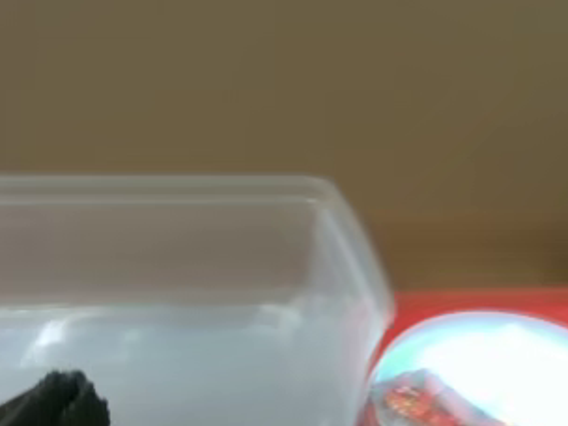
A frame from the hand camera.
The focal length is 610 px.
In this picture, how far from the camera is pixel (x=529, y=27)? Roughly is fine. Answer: 23 in
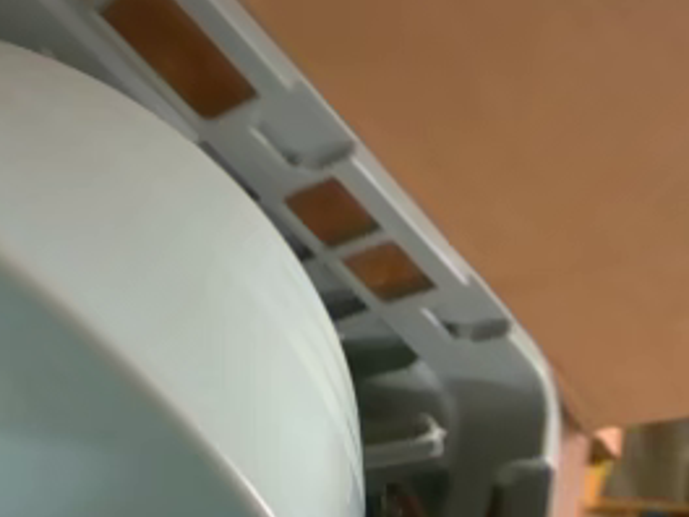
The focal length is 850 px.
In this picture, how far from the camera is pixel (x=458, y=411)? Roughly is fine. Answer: 13 in
